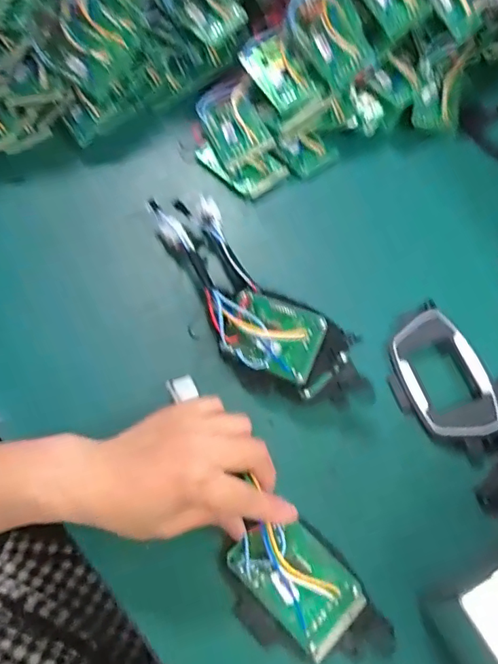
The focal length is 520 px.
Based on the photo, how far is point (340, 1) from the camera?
458 millimetres

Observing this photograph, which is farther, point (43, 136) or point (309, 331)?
point (43, 136)

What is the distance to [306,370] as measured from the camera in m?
0.36

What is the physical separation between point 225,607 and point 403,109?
45.5 centimetres

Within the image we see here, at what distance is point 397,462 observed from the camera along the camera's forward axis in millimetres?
360

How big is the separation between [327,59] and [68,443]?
391 millimetres

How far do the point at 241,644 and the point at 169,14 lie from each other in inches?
20.19

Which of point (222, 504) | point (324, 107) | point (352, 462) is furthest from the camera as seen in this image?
point (324, 107)

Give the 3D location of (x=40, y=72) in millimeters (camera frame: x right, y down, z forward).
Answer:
(-198, -248, 509)

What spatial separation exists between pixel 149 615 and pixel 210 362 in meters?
0.18

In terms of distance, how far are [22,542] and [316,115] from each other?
1.591 ft

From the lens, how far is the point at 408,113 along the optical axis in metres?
0.50

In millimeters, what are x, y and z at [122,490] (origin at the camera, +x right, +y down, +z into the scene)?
(-71, 90, 295)

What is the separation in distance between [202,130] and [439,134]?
232mm

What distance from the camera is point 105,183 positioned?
496 millimetres

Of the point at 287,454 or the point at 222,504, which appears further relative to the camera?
the point at 287,454

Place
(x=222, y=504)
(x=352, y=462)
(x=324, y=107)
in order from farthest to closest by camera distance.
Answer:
(x=324, y=107) > (x=352, y=462) > (x=222, y=504)

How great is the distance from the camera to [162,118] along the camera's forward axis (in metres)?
0.52

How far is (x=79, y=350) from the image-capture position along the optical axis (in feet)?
1.60

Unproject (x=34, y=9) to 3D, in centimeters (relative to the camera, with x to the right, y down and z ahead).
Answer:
(-19.4, -29.3, 48.5)

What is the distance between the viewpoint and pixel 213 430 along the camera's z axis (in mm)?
323

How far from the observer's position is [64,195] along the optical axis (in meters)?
0.50

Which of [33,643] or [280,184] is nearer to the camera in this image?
[33,643]
